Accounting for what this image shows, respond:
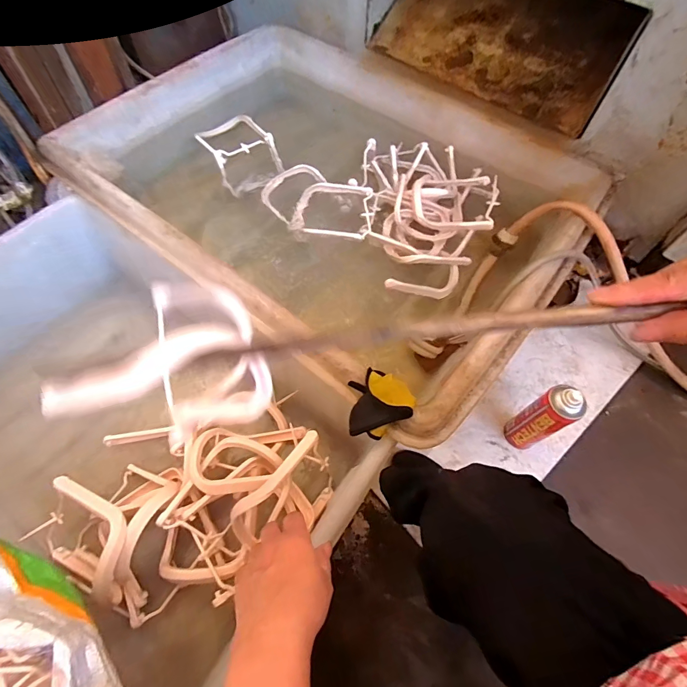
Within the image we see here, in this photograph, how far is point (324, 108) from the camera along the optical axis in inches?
50.01

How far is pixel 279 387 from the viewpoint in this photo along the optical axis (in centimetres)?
84.7

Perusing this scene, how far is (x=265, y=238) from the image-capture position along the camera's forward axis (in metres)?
0.898

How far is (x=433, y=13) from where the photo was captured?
107.1 centimetres

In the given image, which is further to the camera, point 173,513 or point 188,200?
point 188,200

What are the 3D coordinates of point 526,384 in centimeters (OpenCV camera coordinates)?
(42.5, 9.5, 89.9)

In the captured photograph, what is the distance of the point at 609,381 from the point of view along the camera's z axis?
91.5cm

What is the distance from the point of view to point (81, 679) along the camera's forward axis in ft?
1.289

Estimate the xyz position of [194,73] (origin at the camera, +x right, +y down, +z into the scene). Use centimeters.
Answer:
(-41.3, -74.8, 107.2)

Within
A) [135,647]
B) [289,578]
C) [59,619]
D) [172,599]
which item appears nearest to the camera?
[289,578]

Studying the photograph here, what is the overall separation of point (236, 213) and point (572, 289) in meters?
0.921

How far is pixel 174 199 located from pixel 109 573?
0.903 meters

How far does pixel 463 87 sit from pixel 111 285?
1056 millimetres

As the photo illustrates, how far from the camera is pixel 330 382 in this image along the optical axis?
63.2 centimetres

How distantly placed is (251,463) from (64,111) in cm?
108.0

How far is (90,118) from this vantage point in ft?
3.020

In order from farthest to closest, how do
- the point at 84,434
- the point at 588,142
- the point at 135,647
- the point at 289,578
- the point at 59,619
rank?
the point at 588,142 > the point at 84,434 > the point at 135,647 > the point at 59,619 > the point at 289,578

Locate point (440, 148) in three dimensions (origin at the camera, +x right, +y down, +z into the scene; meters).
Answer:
(0.269, -0.539, 1.068)

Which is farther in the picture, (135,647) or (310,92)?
(310,92)

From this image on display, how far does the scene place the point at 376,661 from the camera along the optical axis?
66.8 cm

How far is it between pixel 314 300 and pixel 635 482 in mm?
807

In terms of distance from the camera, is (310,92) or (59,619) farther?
(310,92)

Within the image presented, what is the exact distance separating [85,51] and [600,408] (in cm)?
154.9
